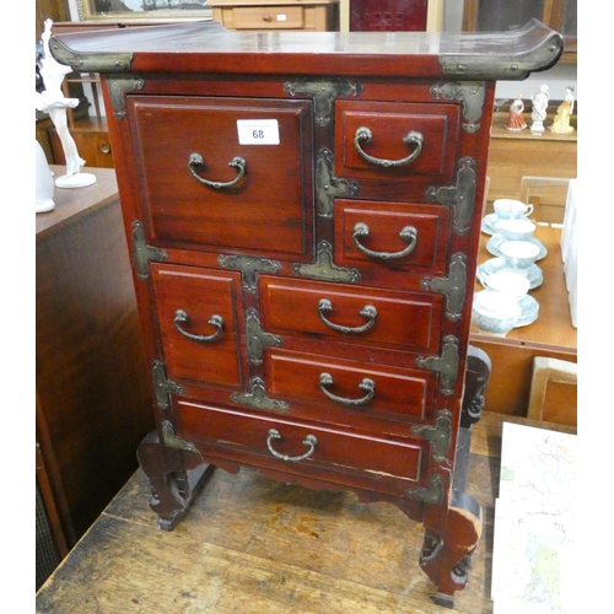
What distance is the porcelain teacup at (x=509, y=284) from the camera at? 72 in
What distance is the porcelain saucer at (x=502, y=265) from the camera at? 76 in
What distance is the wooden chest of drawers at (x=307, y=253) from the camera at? 50 in
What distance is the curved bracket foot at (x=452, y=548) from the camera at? 54 in
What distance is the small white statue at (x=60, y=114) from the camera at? 61 in
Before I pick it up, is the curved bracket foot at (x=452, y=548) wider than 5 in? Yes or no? no
